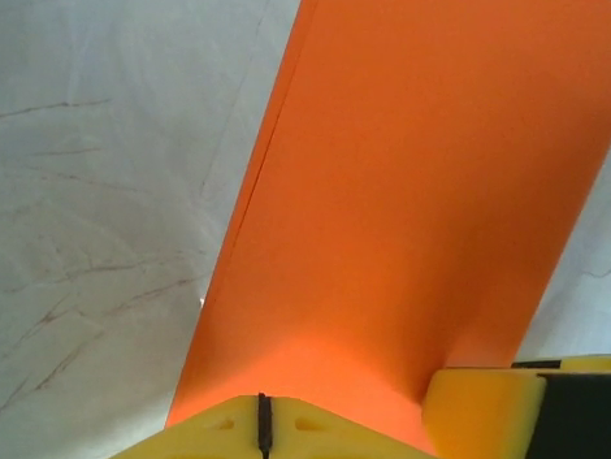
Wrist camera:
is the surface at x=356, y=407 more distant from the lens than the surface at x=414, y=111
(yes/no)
Yes.
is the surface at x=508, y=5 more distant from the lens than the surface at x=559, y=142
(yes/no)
No.
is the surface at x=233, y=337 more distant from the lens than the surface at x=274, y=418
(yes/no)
Yes.
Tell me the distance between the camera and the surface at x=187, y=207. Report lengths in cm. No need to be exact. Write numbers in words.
Eight centimetres.
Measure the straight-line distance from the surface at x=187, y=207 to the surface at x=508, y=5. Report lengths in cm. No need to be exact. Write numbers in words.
Eight centimetres.
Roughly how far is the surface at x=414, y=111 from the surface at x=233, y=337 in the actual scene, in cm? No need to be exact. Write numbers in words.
Six centimetres.
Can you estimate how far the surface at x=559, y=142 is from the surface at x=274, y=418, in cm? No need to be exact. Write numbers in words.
Eleven centimetres.
